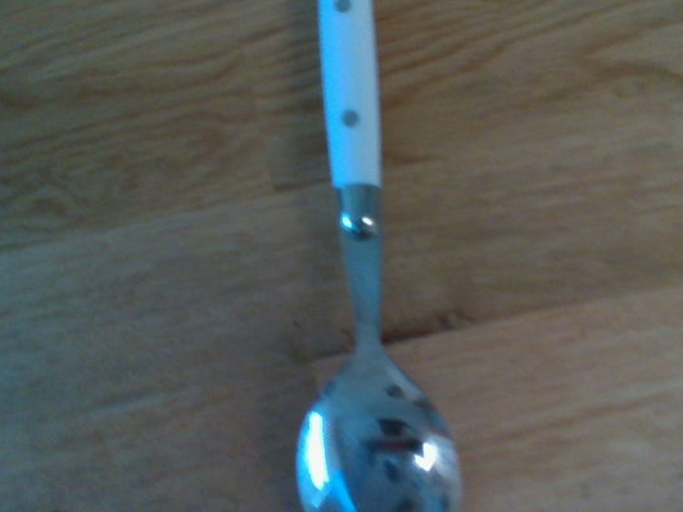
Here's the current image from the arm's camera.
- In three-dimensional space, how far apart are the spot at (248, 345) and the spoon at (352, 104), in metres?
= 0.078
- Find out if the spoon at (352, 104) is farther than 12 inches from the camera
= No
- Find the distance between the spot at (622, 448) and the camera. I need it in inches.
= 8.6
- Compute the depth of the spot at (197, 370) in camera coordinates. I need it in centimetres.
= 23.4
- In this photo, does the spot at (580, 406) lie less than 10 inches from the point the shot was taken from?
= Yes
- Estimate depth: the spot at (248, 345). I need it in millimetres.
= 234
